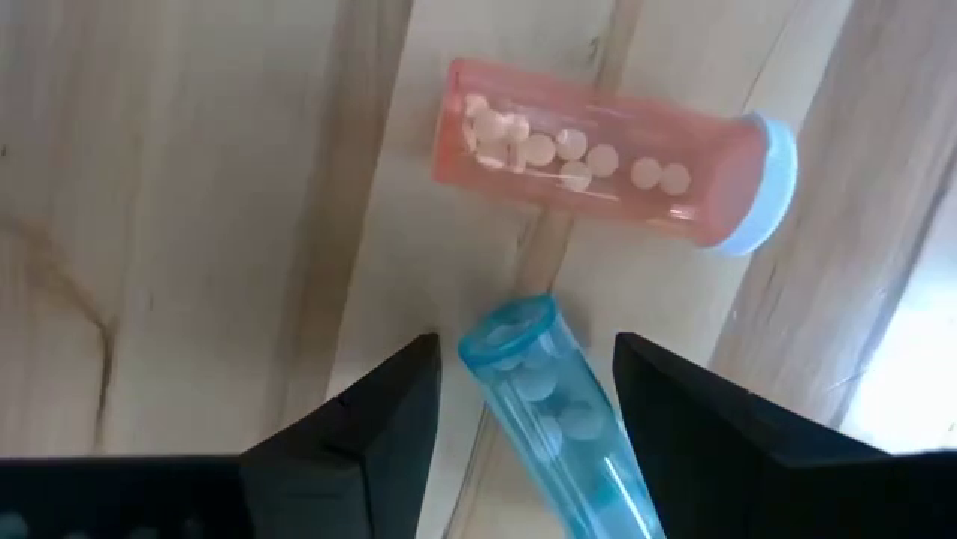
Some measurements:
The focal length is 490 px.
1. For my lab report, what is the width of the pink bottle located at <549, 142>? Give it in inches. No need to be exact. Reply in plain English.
To grasp the pink bottle located at <549, 142>, the gripper must open about 1 inch.
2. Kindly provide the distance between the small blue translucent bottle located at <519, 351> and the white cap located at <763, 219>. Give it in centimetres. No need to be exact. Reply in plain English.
The small blue translucent bottle located at <519, 351> and the white cap located at <763, 219> sit about 5 centimetres from each other.
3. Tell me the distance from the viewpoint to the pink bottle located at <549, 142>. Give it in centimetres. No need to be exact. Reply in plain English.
The z-distance from the camera to the pink bottle located at <549, 142> is 10 centimetres.
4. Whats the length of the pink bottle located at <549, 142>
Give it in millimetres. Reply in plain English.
The longest side of the pink bottle located at <549, 142> is approximately 68 millimetres.
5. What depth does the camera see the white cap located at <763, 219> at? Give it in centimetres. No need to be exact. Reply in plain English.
The white cap located at <763, 219> sits 9 centimetres from the camera.
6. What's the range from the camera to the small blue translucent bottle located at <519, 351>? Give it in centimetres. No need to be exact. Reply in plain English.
The z-distance from the camera to the small blue translucent bottle located at <519, 351> is 10 centimetres.
